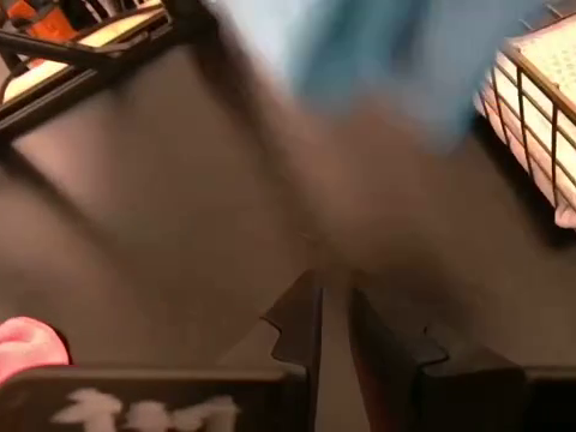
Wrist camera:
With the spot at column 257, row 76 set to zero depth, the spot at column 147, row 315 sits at -5 in.
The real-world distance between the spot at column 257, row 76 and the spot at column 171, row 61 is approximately 6 in.
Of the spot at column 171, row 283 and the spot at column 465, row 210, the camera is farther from the spot at column 171, row 283.
